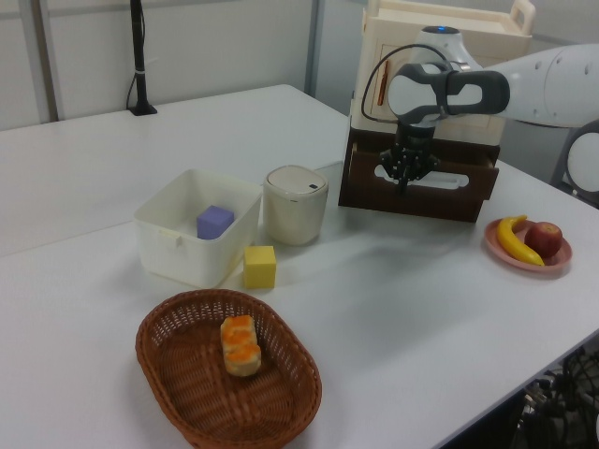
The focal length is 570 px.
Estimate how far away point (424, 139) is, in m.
1.13
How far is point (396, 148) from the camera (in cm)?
117.0
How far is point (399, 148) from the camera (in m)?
1.17
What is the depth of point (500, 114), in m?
0.82
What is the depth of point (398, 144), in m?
1.17
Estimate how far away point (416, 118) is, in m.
0.96
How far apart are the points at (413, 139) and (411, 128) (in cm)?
2.4
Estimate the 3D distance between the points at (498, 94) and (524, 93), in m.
0.03
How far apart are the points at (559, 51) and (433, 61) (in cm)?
28.8
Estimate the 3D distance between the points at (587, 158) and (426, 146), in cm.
50.9
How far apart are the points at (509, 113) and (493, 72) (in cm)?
6.2
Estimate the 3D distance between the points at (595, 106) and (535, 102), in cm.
8.8
